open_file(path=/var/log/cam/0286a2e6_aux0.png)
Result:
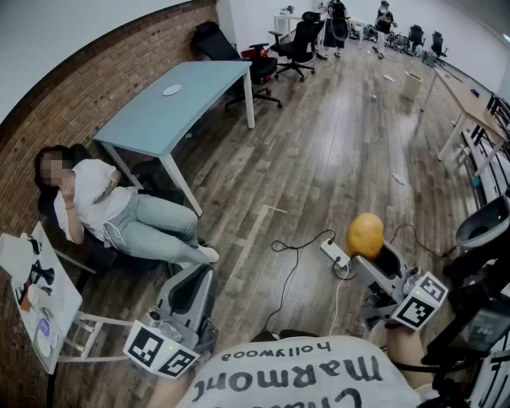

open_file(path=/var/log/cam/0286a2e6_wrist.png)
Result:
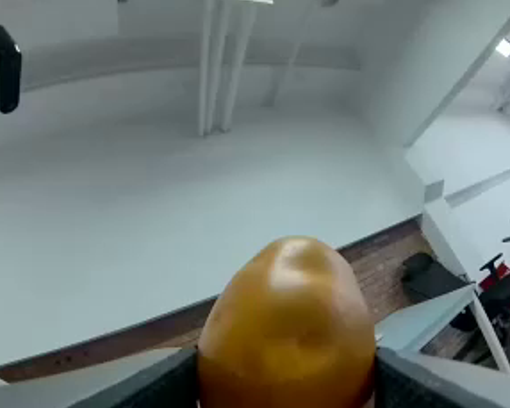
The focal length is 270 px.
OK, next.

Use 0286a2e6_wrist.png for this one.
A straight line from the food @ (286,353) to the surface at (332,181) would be 2.40 m long.
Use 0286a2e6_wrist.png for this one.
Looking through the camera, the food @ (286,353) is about 0.07 m away.
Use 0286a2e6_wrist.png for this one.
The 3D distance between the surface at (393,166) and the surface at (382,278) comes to 1.25 m.
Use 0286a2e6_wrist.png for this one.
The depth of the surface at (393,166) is 2.63 m.
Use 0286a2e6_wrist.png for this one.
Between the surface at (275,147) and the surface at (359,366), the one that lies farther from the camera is the surface at (275,147).
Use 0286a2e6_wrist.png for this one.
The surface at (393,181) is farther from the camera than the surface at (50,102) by 0.85 m.
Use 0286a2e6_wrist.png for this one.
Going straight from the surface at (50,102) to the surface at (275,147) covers 1.84 m.
